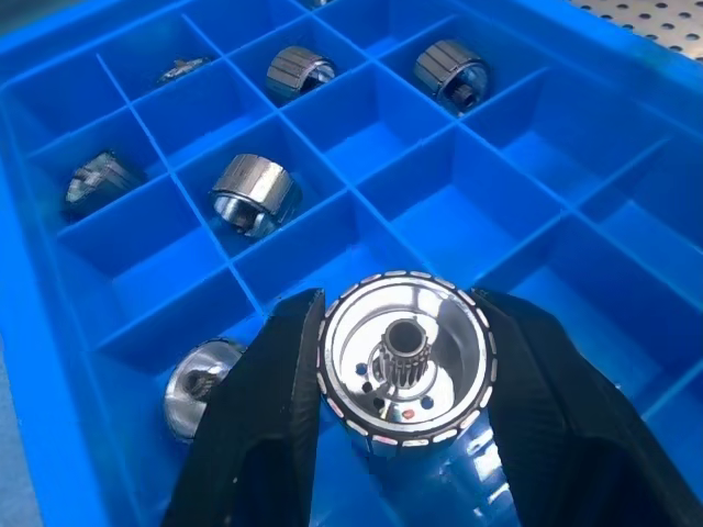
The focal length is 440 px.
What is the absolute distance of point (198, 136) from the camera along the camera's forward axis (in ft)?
0.749

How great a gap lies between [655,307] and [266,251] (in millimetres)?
129

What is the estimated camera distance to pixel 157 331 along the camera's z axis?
149mm

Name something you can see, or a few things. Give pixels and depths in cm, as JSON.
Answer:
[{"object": "roller", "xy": [404, 371], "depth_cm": 8.6}]

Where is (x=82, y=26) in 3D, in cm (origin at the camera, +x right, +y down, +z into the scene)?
(-13.6, -12.2, 21.5)

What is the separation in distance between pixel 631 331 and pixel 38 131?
0.276 meters

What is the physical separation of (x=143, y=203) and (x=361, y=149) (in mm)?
103

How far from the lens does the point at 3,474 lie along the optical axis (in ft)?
0.533

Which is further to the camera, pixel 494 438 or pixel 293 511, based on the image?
pixel 494 438

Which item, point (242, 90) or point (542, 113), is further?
point (242, 90)

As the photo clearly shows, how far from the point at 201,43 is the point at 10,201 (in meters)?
0.134

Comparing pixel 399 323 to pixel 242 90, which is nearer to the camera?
pixel 399 323

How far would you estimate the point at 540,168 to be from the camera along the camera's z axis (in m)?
0.190

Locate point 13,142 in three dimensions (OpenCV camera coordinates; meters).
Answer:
(-0.148, -0.055, 0.186)

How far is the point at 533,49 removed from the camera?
7.06 inches

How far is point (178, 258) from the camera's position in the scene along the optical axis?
19.3 cm

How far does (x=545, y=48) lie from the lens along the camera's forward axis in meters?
0.174

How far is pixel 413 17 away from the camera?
0.230 m
